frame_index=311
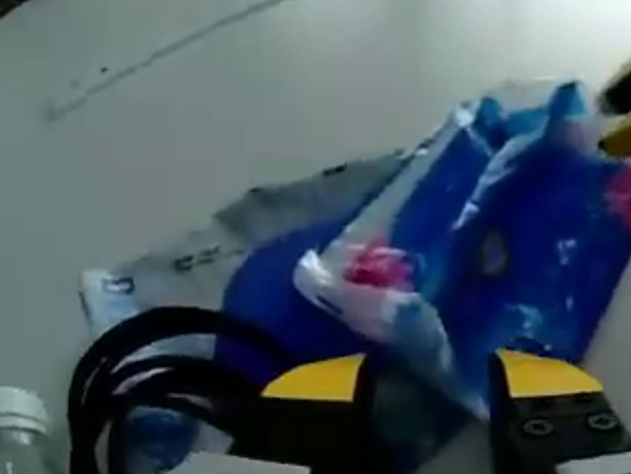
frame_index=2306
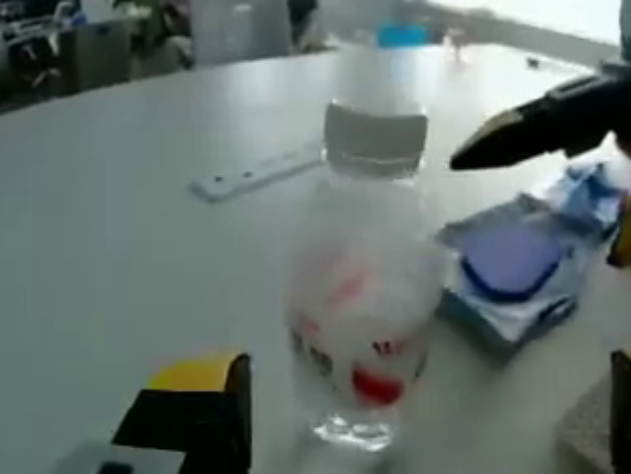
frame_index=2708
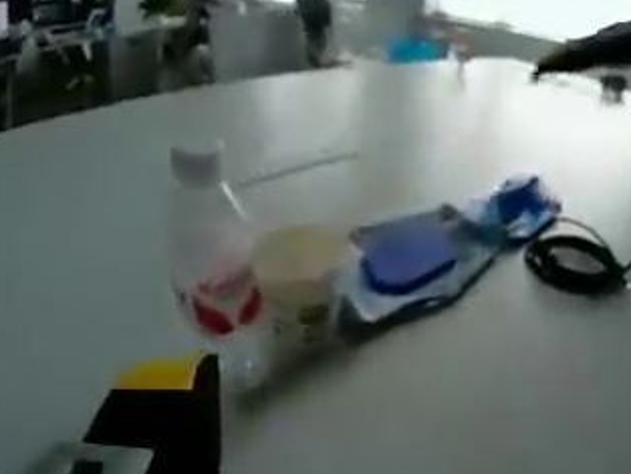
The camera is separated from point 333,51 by 74.6 in.
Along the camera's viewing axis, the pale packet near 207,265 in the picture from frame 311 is 7.4 in out.
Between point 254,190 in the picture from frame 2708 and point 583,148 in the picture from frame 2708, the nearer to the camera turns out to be point 254,190 in the picture from frame 2708.
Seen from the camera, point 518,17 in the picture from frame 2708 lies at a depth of 87.3 in.
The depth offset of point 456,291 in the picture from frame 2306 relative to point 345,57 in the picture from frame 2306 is -34.4 in.
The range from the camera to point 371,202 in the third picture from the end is 6.8 in.
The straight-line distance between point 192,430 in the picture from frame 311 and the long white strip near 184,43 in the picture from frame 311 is 12.5 in.
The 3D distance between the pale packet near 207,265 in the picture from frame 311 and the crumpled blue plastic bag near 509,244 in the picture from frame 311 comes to 5.0 in.
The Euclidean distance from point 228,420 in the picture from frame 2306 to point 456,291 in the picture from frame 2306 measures 9.0 in.
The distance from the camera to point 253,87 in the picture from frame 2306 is 32.6 in.
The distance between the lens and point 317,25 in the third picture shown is 73.6 in.
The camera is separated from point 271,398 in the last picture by 11.9 in.
